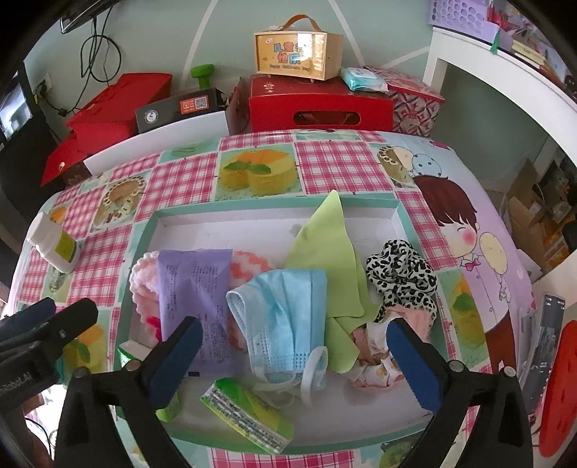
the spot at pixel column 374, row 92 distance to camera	40 centimeters
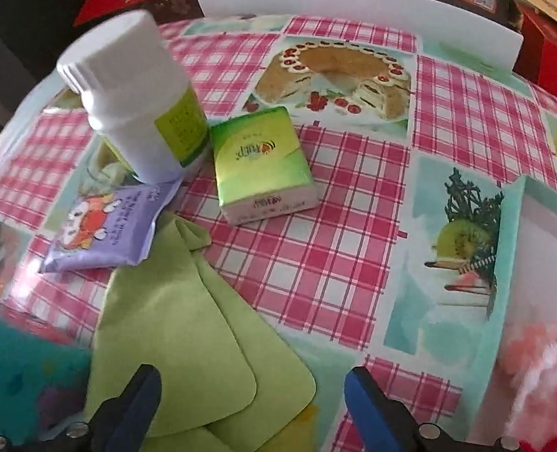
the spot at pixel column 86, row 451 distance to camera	5 centimeters
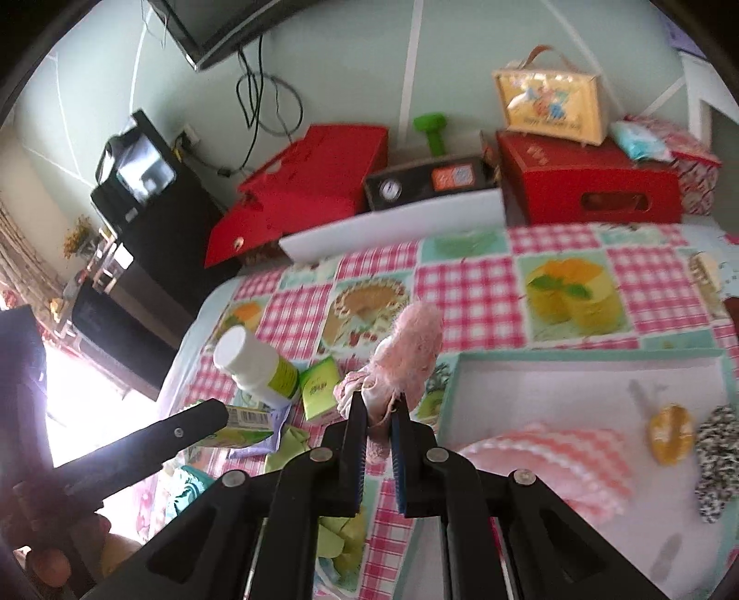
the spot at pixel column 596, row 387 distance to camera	18 centimeters
